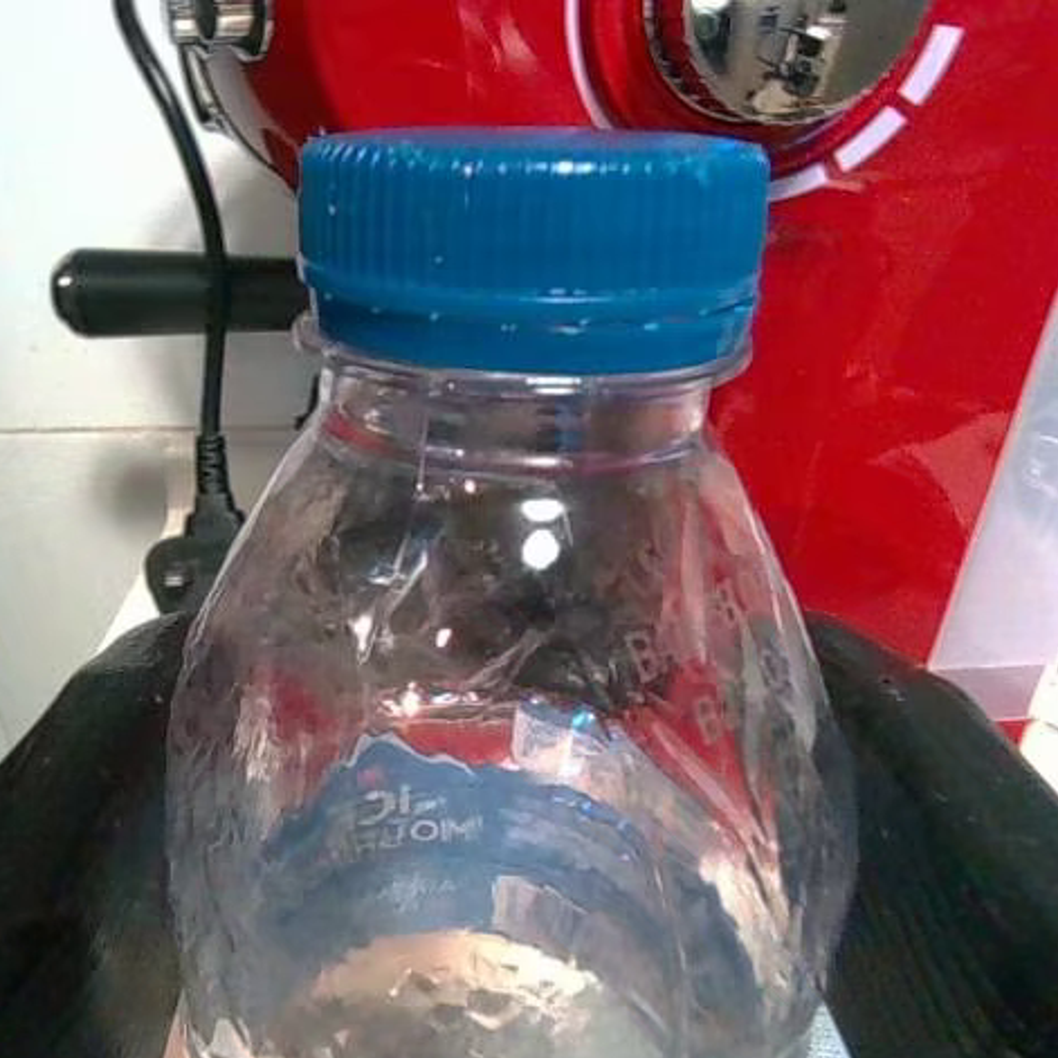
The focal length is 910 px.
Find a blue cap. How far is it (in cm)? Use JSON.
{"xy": [529, 219], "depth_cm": 5.7}
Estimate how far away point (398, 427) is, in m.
0.070
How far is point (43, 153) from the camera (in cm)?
38.5
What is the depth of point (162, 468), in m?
0.465
